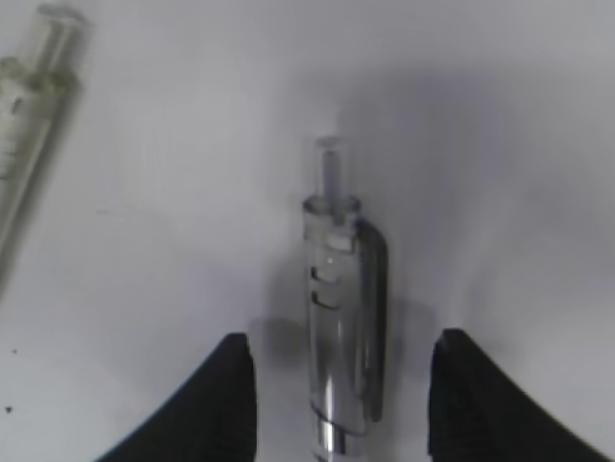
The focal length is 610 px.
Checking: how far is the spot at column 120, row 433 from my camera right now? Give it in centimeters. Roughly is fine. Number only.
14
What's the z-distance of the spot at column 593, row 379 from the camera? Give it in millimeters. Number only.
125
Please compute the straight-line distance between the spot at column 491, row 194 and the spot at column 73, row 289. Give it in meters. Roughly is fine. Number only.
0.08
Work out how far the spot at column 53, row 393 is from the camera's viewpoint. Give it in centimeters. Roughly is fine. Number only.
14
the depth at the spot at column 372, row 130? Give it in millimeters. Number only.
111
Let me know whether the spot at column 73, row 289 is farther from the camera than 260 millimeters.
No
